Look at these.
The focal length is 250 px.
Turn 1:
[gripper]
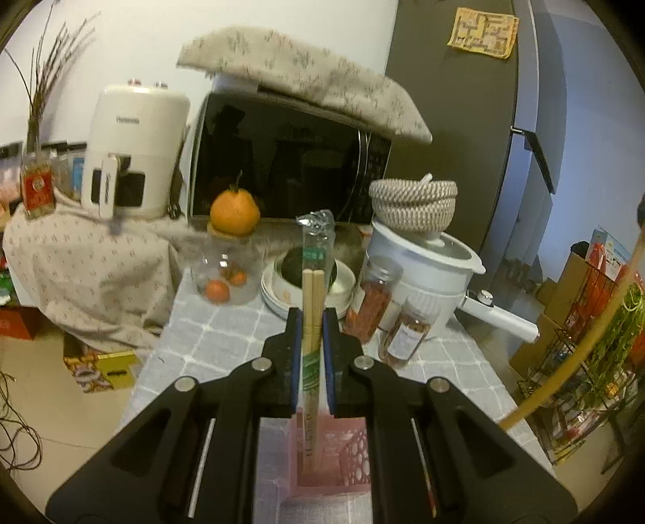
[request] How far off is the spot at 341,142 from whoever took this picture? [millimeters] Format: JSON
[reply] {"result_mm": 499}
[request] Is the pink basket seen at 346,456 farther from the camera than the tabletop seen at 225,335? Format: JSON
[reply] {"result": false}
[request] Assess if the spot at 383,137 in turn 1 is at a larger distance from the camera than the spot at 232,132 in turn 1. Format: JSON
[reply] {"result": true}
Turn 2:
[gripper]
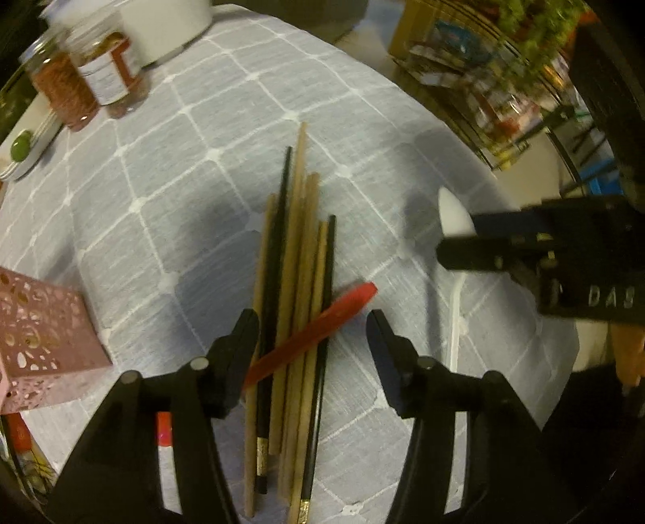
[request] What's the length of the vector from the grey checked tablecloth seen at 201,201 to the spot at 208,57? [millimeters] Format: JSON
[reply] {"result_mm": 199}
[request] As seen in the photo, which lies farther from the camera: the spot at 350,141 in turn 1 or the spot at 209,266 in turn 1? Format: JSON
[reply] {"result": "spot at 350,141 in turn 1"}
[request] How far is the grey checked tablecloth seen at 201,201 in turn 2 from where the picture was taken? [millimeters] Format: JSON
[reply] {"result_mm": 157}
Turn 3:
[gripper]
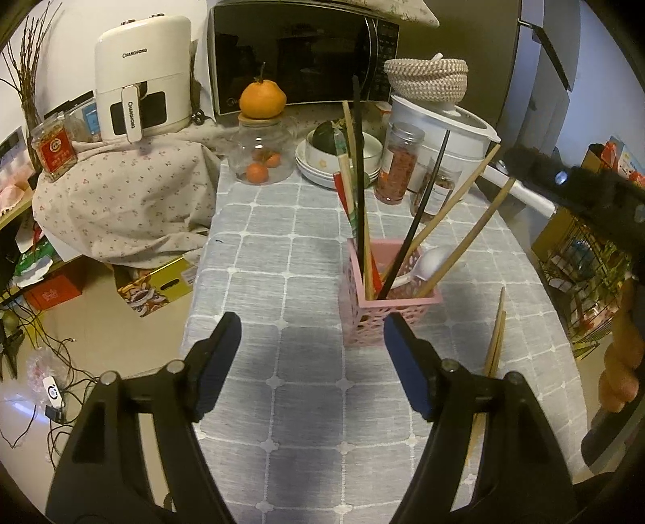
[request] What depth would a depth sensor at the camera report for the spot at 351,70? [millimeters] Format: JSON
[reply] {"result_mm": 454}
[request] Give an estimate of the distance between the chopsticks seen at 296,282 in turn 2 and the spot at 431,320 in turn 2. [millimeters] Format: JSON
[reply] {"result_mm": 93}
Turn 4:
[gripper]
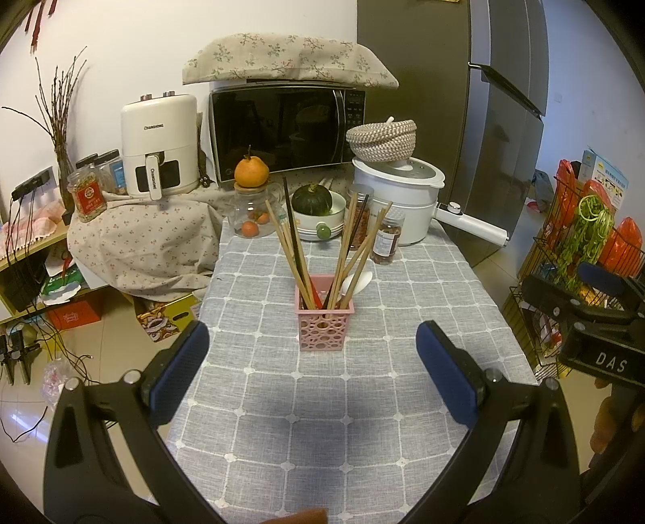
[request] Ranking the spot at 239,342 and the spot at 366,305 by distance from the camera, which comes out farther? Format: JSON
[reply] {"result": "spot at 366,305"}
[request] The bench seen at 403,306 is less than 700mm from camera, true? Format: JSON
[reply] {"result": true}
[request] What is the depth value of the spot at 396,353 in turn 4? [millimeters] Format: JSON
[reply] {"result_mm": 359}
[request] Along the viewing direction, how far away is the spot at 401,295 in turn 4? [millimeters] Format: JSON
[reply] {"result_mm": 464}
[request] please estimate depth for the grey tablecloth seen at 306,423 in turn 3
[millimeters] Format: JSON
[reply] {"result_mm": 200}
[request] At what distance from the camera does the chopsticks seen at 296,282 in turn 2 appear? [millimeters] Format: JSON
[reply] {"result_mm": 145}
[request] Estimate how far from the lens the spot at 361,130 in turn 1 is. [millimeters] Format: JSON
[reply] {"result_mm": 508}
